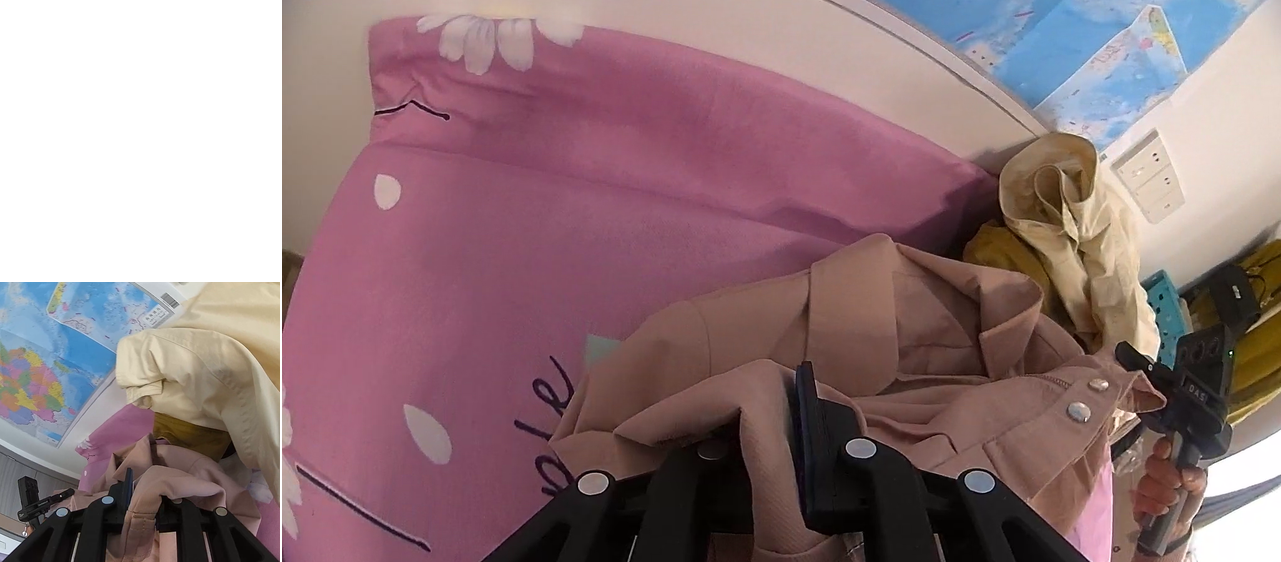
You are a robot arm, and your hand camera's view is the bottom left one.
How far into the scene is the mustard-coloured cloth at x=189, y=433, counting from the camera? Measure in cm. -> about 17.9 cm
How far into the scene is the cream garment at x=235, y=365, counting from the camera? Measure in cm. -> about 7.9 cm
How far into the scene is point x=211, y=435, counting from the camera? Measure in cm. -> about 15.2 cm
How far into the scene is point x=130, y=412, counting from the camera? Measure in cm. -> about 38.2 cm
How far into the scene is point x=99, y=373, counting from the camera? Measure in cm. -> about 30.5 cm
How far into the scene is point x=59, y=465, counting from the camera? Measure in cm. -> about 130.7 cm
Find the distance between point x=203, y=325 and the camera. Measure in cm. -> about 11.8 cm
